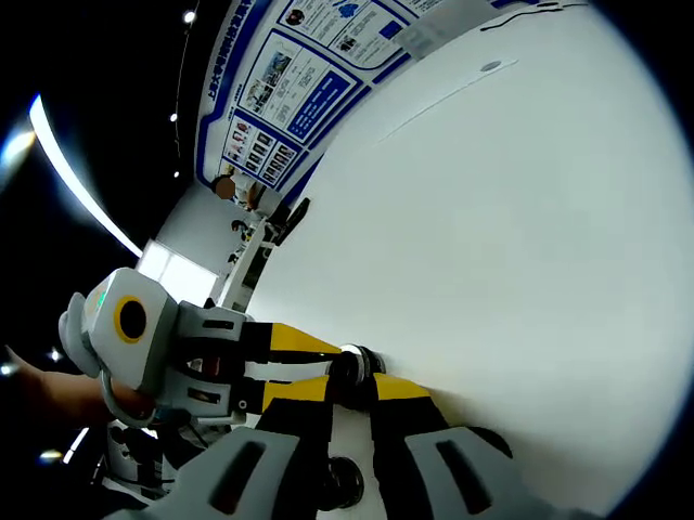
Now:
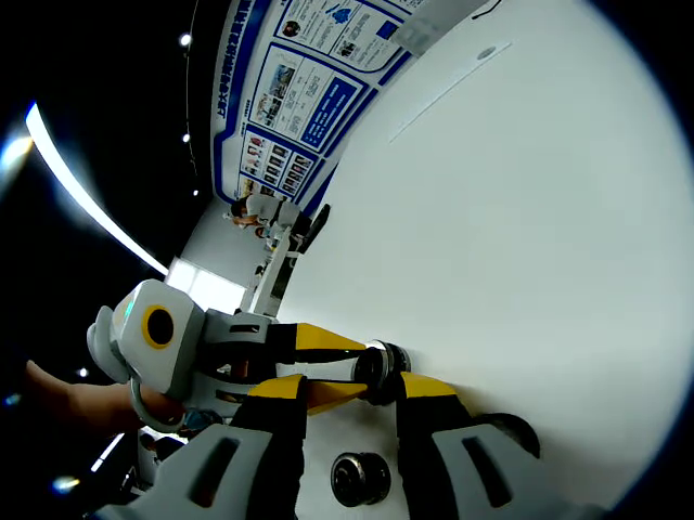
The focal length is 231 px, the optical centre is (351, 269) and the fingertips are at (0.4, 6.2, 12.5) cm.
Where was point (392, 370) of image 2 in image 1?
[367, 375]
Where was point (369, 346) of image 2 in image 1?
[344, 349]
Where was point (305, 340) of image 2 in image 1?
[280, 341]
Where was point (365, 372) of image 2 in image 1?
[340, 375]
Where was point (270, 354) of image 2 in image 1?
[243, 353]
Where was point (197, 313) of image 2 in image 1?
[171, 305]
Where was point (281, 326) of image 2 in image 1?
[256, 324]
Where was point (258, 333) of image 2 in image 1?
[232, 330]
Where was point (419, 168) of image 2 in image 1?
[408, 173]
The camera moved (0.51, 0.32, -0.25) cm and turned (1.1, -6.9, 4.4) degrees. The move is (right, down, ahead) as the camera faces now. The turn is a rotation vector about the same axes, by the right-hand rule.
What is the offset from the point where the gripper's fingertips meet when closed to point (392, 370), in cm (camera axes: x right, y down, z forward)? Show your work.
In image 1: (367, 375)
Lens distortion: too large to triangulate
Depth ≈ 12.6 cm
Right of the camera ≈ 2.4 cm
Down from the camera ≈ 6.0 cm
Offset = (right, down, depth) − fingertips = (2.4, 6.0, 12.6) − (0.4, 6.2, 12.5) = (2.0, -0.2, 0.1) cm
Would closing now pinch that exact spot? maybe
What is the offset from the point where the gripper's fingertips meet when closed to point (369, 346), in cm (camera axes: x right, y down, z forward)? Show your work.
In image 1: (344, 349)
Lens distortion: small
Without the rotation = (344, 349) rotated by (-1.1, 6.9, -4.4) degrees = (378, 354)
Disparity in x = 378 − 369 = 9 px, too small to triangulate
Depth ≈ 14.5 cm
Right of the camera ≈ 1.2 cm
Down from the camera ≈ 5.0 cm
Offset = (right, down, depth) − fingertips = (1.2, 5.0, 14.5) − (0.4, 6.2, 12.5) = (0.8, -1.2, 2.0) cm
Would closing now pinch that exact spot? no
